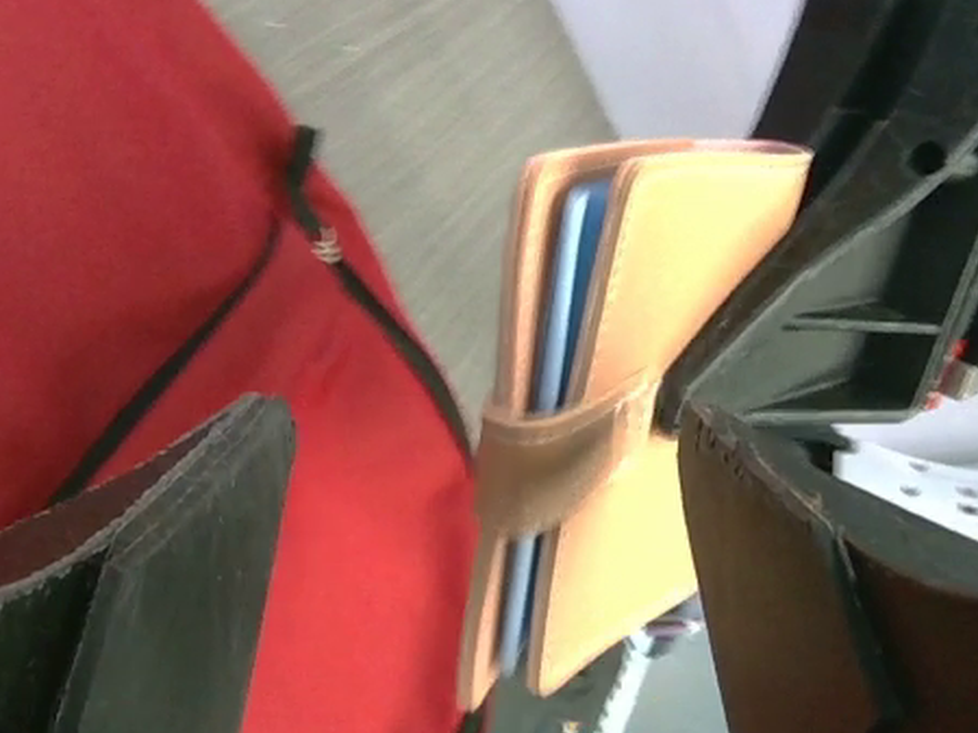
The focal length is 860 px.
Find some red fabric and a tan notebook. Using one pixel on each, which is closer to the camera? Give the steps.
Red fabric: pixel (48, 153), depth ≈ 22.1 cm
Tan notebook: pixel (579, 477), depth ≈ 14.7 cm
Compare the depths: 14.7 < 22.1
Answer: tan notebook
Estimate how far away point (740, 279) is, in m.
0.173
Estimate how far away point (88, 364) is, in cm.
21.8
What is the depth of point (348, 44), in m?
0.461
